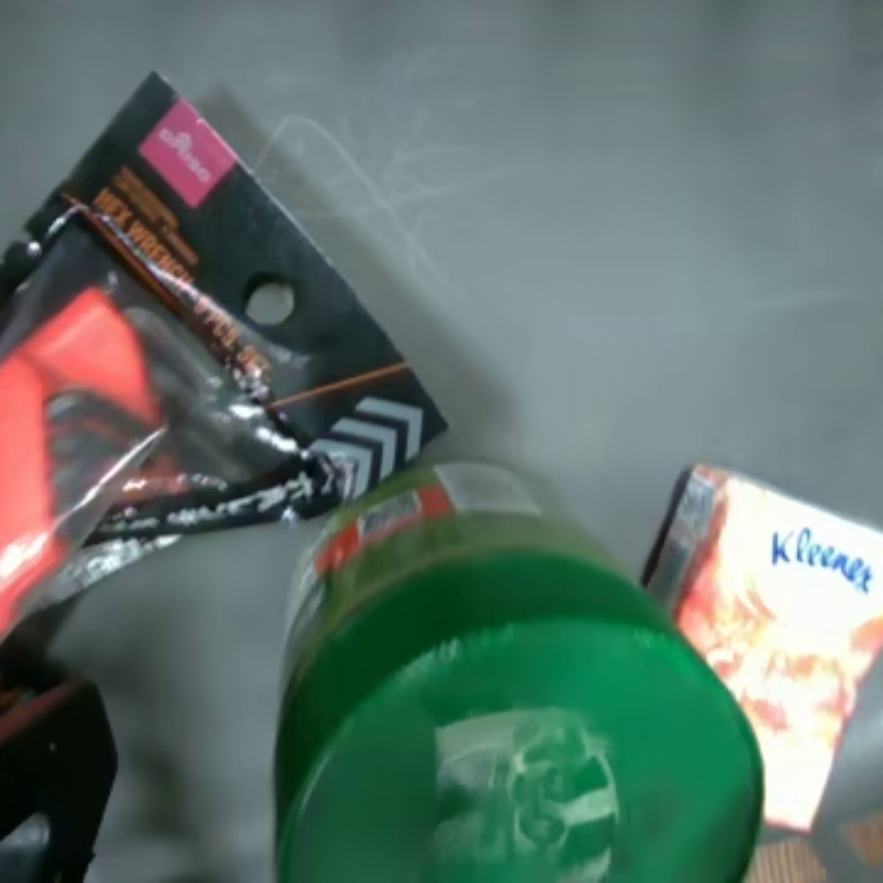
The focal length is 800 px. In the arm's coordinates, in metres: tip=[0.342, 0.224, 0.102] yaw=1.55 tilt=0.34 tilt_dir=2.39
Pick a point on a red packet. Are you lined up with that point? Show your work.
Red packet: at (788, 584)
Spot straight below the gripper: (505, 724)
Gap right in the image ≈ 0.074 m
Gap up in the image ≈ -0.010 m, after correcting for the viewing angle (in raw pixels, the point is above the landing spot)
Image right, in the arm's axes = (cos(yaw), sin(yaw)) = (cos(1.55), sin(1.55)) = (0.021, 1.000)
Image up, in the arm's axes = (-sin(yaw), cos(yaw)) = (-1.000, 0.021)
Move = gap right * image right + gap up * image up = 0.074 * (0.021, 1.000) + (-0.010) * (-1.000, 0.021) = (0.012, 0.074) m
New position = tip + move = (0.342, 0.224) + (0.012, 0.074) = (0.354, 0.298) m
Length of the move = sqrt(0.012^2 + 0.074^2) = 0.075 m
Lined up (within 0.02 m)? 0.075 >= 0.02, so no
